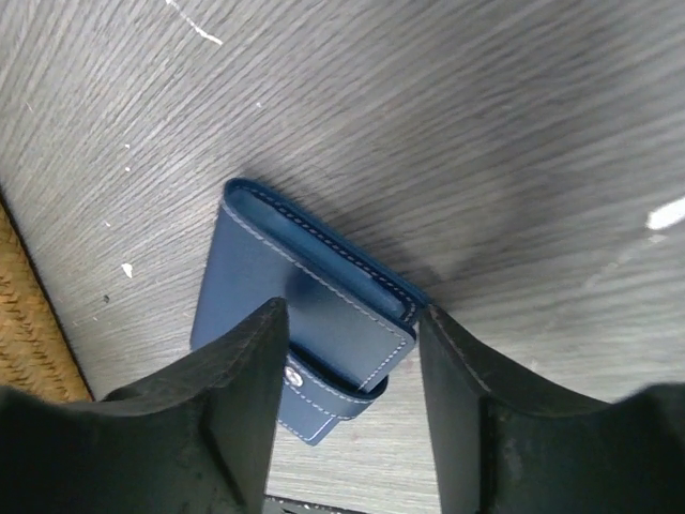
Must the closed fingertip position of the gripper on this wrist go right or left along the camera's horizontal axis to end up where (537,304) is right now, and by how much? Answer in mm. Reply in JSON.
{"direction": "right", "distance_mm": 52}

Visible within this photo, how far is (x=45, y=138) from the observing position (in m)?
0.202

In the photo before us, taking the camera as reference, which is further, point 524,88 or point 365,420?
point 365,420

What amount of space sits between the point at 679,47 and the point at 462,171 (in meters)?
0.050

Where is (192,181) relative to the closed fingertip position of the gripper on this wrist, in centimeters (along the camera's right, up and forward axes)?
(-5.8, 4.5, 2.1)

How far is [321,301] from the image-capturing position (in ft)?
0.486

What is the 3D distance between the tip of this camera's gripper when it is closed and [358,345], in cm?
1.2

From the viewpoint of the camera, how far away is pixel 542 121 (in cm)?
10.1

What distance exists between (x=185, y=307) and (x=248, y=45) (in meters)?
0.141

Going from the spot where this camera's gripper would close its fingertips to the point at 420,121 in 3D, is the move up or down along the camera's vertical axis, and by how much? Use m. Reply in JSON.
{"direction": "up", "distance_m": 0.051}

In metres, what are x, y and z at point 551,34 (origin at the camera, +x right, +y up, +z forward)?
(0.042, 0.044, 0.090)

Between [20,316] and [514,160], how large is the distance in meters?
0.309

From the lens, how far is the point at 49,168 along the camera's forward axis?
0.215m

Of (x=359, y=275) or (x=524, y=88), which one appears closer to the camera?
(x=524, y=88)

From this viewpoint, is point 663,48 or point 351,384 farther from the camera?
point 351,384

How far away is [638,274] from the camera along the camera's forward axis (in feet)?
0.358

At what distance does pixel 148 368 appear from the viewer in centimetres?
30.2

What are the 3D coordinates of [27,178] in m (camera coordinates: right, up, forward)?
(-0.154, 0.038, 0.231)

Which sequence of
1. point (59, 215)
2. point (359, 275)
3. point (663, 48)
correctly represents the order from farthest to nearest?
point (59, 215) > point (359, 275) > point (663, 48)

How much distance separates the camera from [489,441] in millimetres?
67

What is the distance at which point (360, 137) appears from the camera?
0.413 feet

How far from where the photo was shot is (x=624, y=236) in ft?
0.347

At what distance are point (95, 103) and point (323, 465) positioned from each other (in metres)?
0.212

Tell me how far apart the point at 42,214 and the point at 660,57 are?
0.270 m

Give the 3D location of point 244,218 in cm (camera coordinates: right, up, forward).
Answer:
(-3.0, 1.2, 14.5)

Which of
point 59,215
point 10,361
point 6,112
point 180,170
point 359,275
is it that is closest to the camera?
point 359,275

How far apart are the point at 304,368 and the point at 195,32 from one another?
0.111m
